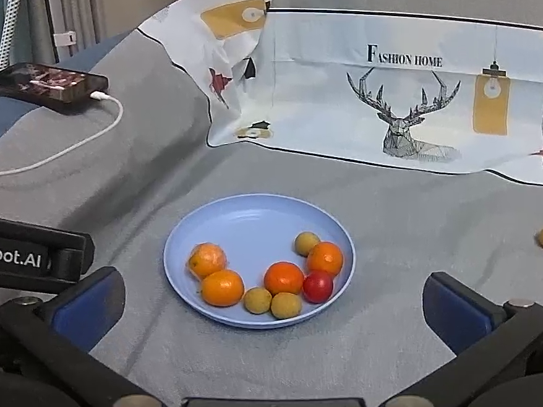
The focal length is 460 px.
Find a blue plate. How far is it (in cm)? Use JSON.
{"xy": [256, 230], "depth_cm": 52.5}
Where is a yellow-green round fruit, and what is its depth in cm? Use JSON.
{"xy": [256, 299], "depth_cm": 42.1}
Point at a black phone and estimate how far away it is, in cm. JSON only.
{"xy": [61, 90], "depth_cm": 47.0}
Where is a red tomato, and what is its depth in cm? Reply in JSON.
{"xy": [318, 282], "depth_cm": 43.1}
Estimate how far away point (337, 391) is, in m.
0.349
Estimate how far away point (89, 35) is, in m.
1.093
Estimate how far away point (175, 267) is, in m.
0.463
